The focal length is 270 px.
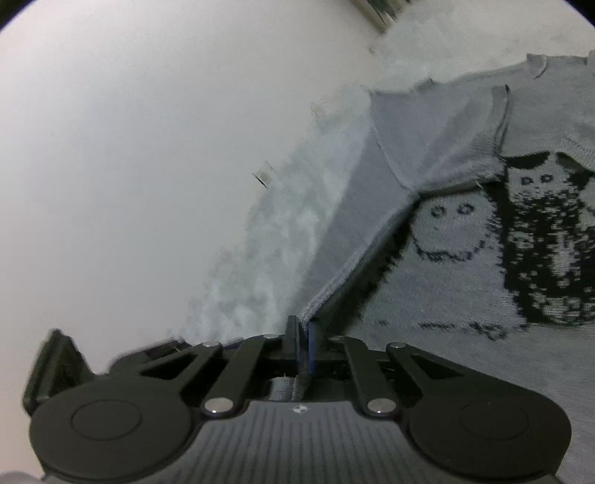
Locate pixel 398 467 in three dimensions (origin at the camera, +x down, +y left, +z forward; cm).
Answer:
(3.7, -1.8, 3.8)

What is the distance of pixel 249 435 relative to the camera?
0.156ft

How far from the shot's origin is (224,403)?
5.7 cm

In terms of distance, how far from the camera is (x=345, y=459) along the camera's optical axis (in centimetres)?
4.1

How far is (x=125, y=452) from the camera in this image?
0.035 meters

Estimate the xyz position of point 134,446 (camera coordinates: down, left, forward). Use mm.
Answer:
(35, 31, 38)

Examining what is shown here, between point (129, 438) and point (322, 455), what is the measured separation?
0.038 metres

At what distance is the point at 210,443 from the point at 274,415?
0.63 inches

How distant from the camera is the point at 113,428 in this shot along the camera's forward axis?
4.1 cm

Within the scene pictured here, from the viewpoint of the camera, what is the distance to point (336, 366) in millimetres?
90

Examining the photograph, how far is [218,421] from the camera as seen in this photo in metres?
0.051

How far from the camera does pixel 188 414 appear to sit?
0.051 metres

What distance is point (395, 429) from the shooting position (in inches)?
1.89

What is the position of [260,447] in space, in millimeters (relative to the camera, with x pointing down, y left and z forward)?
(36, 7, 44)
